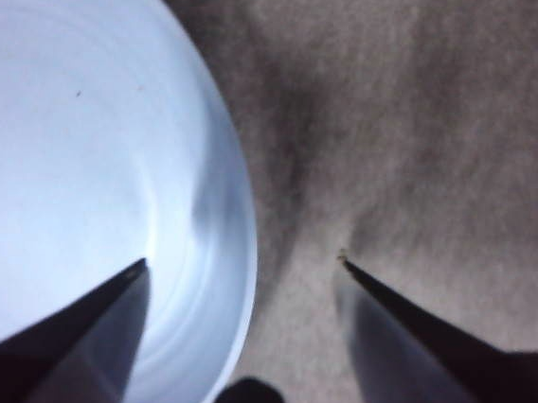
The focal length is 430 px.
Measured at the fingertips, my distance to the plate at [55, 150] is 82 mm.
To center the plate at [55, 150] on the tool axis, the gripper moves 68 mm left and 28 mm up.
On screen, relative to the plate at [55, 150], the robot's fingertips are lower.
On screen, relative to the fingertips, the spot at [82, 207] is higher.
